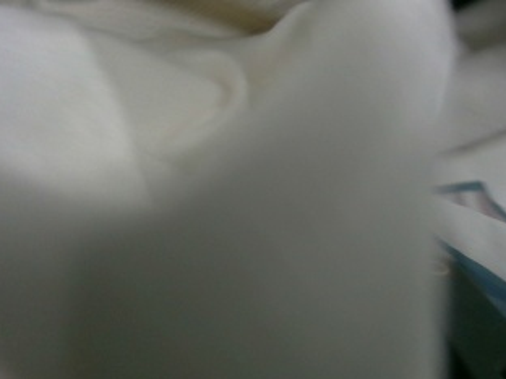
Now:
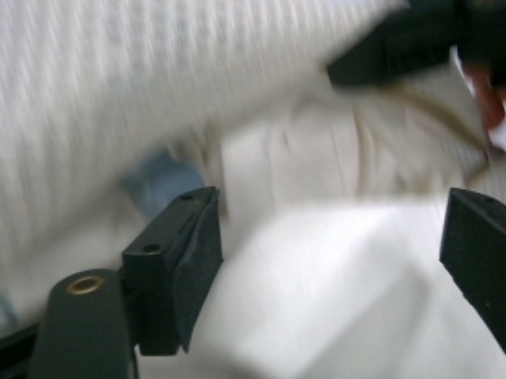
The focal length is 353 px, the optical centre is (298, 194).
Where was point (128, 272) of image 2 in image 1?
on the gripper
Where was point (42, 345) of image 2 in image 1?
on the gripper
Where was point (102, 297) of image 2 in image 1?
on the gripper
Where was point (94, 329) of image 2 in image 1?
on the gripper
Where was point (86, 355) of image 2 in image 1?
on the gripper
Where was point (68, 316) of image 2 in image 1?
on the gripper
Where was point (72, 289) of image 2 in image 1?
on the gripper
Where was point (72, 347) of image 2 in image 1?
on the gripper
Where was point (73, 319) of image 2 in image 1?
on the gripper
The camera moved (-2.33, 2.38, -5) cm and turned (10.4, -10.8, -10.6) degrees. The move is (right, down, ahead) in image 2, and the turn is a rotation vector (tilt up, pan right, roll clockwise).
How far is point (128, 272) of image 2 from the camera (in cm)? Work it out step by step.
In image 1: it moves with the camera, so can't triangulate
Depth ~ 6.9 cm
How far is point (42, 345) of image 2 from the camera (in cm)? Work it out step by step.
In image 1: it moves with the camera, so can't triangulate
Depth ~ 5.2 cm
